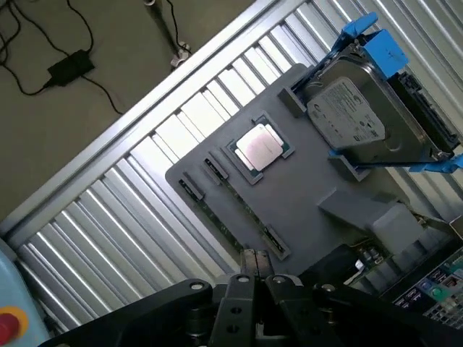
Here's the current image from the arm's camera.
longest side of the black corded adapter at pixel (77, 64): 19.3 centimeters
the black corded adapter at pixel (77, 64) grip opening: 9.2 centimeters
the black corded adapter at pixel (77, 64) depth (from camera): 112.3 centimeters
